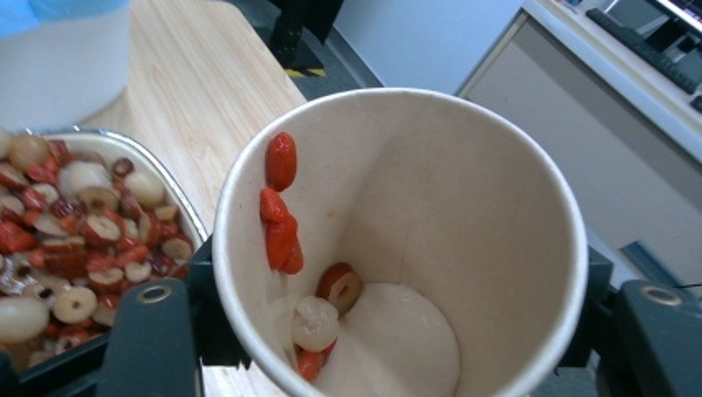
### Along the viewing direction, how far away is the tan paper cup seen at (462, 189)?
Approx. 10.9 cm.

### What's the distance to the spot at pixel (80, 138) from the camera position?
Approx. 20.8 cm.

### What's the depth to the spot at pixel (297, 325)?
Approx. 10.9 cm.

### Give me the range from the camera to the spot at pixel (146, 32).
Approx. 47.7 cm.

